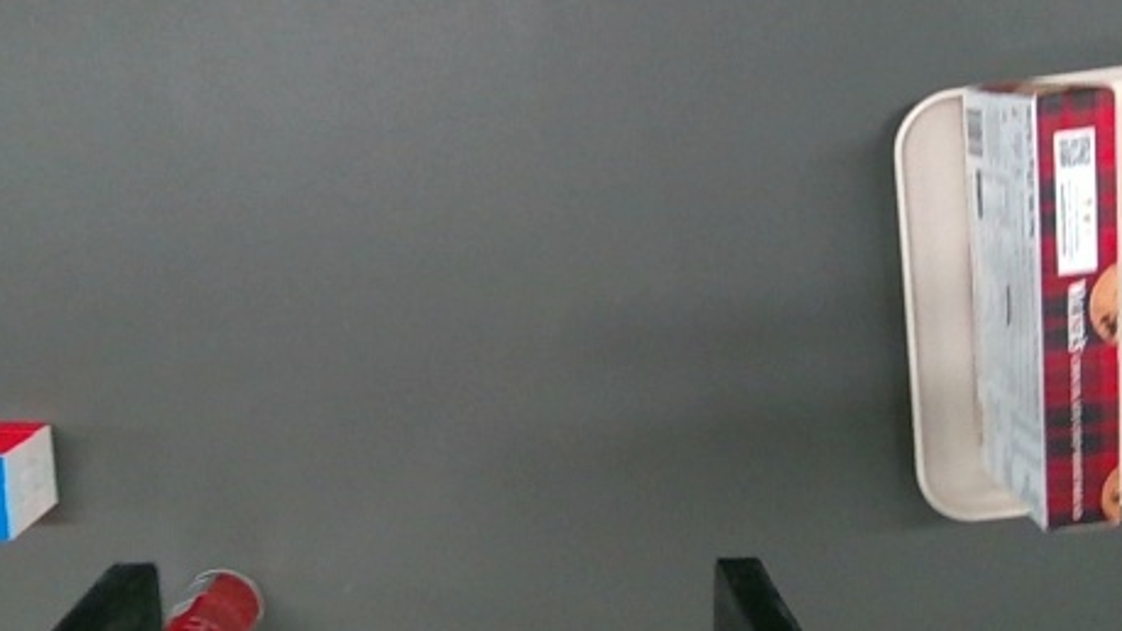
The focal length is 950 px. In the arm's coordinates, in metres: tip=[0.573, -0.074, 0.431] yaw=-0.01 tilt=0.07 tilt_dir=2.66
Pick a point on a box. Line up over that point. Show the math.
Box: pixel (1040, 138)
Spot straight below the gripper: (518, 252)
Offset right in the image ≈ 0.265 m
Offset up in the image ≈ 0.068 m
Image right, in the arm's axes = (cos(yaw), sin(yaw)) = (cos(-0.01), sin(-0.01)) = (1.000, -0.010)
Image up, in the arm's axes = (-sin(yaw), cos(yaw)) = (0.010, 1.000)
Move = offset right × image right + offset up × image up = 0.265 × (1.000, -0.010) + 0.068 × (0.010, 1.000) = (0.266, 0.065) m
Goal = tip + move = (0.573, -0.074) + (0.266, 0.065) = (0.839, -0.009) m
Distance to move = √(0.266² + 0.065²) = 0.274 m
Lined up already (within 0.02 m)? 0.274 ≥ 0.02, so no
